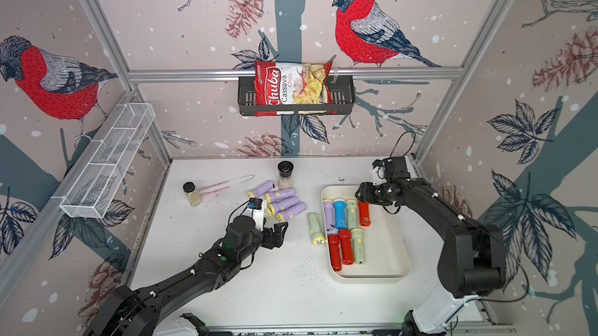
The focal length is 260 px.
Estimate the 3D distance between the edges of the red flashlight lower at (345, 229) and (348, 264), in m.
0.123
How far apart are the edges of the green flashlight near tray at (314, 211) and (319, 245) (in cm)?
13.1
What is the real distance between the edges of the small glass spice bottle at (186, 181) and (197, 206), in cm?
11.9
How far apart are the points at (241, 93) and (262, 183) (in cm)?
37.2
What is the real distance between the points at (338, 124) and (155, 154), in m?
0.834
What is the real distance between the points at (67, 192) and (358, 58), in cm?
97.3
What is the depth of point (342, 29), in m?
0.873
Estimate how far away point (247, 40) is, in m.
0.890
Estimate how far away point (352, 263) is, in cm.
88.9
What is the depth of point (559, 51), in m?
0.623
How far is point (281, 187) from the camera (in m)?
1.088
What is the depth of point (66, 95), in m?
0.711
